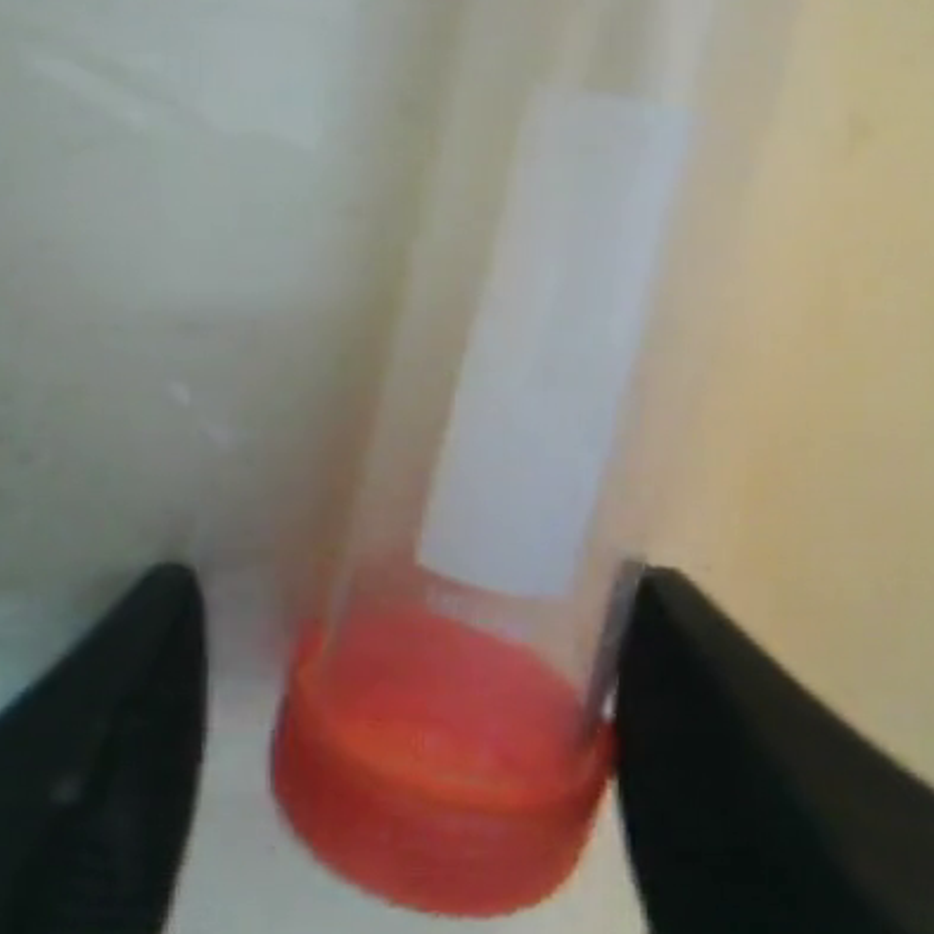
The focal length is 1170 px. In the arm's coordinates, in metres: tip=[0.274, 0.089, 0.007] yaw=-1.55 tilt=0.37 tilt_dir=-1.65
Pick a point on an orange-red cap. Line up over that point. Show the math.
Orange-red cap: at (439, 795)
Spot straight below the gripper: (417, 653)
Offset right in the image ≈ -0.007 m
Offset up in the image ≈ 0.002 m
Image right, in the arm's axes = (cos(yaw), sin(yaw)) = (cos(-1.55), sin(-1.55)) = (0.021, -1.000)
Image up, in the arm's axes = (-sin(yaw), cos(yaw)) = (1.000, 0.021)
Move = offset right × image right + offset up × image up = -0.007 × (0.021, -1.000) + 0.002 × (1.000, 0.021) = (0.002, 0.007) m
Goal = tip + move = (0.274, 0.089) + (0.002, 0.007) = (0.276, 0.096) m
Length of the move = √(0.002² + 0.007²) = 0.007 m
Lined up before moving (within 0.02 m)? 0.007 < 0.02, so yes
